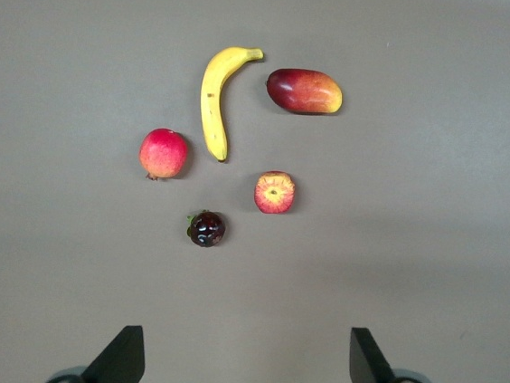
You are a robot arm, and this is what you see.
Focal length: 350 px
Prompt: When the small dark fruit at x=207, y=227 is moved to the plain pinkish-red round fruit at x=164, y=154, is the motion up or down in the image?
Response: up

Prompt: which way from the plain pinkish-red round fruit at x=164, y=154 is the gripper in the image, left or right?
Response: right

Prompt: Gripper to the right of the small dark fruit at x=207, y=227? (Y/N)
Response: Y

